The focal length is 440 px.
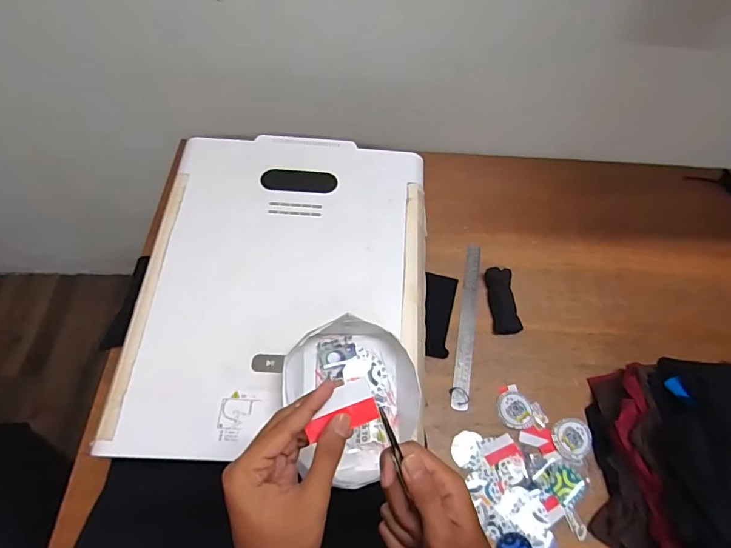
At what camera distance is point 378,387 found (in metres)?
0.573

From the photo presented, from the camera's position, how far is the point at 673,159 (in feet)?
3.394

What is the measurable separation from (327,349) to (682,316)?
0.697 m

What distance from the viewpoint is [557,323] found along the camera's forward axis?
31.58 inches

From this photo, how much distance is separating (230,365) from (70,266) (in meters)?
1.679

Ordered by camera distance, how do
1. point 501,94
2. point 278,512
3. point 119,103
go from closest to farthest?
point 278,512, point 501,94, point 119,103

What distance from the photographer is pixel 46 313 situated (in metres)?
1.674

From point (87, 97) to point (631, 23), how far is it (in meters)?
1.835

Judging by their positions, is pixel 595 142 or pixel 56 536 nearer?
pixel 56 536

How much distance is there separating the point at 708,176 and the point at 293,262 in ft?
3.123

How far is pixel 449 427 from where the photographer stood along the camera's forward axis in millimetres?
718

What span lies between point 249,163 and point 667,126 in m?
0.954

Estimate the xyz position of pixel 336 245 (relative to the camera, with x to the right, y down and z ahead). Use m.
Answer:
(-0.044, -0.044, 0.678)

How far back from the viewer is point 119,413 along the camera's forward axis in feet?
1.859

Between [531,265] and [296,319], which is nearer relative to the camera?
[296,319]

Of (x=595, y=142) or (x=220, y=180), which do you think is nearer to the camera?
(x=220, y=180)

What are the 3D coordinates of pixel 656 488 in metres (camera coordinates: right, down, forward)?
(0.411, 0.303, 0.597)

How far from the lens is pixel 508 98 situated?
1100 mm

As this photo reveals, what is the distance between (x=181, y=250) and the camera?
2.182ft

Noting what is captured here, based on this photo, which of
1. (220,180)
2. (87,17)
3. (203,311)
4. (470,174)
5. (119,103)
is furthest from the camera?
(119,103)

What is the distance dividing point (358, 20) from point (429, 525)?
137.5cm

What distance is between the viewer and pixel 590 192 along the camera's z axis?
96.7cm

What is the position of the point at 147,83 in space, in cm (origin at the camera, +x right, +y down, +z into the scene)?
(-86.3, -75.9, 179.6)
